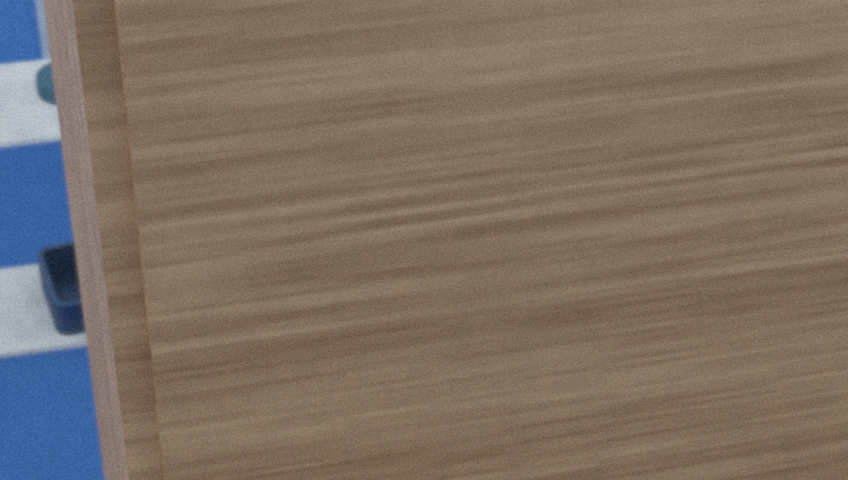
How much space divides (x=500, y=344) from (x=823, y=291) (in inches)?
1.85

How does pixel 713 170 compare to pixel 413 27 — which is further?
pixel 713 170

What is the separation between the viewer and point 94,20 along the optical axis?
21.2cm

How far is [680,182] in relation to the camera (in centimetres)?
24.2

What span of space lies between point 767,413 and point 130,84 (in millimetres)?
111

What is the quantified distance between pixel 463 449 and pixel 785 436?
0.165ft

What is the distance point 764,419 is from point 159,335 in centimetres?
9.2

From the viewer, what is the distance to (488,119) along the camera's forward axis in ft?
0.750

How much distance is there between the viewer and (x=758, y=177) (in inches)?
9.62

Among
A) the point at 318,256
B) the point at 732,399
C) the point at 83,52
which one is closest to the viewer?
the point at 83,52

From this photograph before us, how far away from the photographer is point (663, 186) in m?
0.241

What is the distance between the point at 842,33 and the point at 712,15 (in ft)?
0.061

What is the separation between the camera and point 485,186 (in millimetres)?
234

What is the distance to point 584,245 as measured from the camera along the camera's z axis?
244mm

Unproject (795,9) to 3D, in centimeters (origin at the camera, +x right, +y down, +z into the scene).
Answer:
(4.6, -2.9, 23.0)

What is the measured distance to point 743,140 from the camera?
24.0 cm

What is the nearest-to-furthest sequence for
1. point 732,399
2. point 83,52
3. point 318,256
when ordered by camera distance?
point 83,52
point 318,256
point 732,399

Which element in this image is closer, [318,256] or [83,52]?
[83,52]

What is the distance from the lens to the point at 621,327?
0.254m

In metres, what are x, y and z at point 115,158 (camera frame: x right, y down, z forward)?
(-0.037, -0.010, 0.223)

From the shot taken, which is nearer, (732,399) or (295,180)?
(295,180)

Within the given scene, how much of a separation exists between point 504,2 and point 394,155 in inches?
0.94

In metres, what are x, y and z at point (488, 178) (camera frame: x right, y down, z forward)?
(0.008, -0.008, 0.234)
